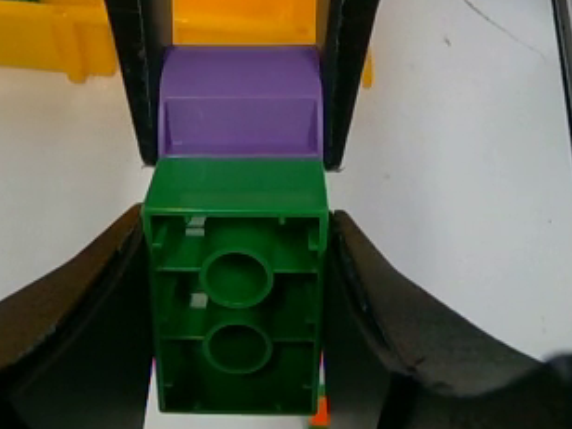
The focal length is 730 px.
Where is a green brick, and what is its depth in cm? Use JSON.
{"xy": [236, 229], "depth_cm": 12.8}
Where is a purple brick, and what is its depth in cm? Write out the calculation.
Pixel: (244, 99)
Opposite edges: (160, 101), (322, 101)
Size in pixels = 322 - 160 = 162 px
True size ~ 3.1 cm
Distance = focal length * true size / size in pixels = 730 * 3.1 / 162 = 14.0 cm
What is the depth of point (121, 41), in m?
0.136
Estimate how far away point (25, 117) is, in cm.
51.6
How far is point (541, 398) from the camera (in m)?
0.037
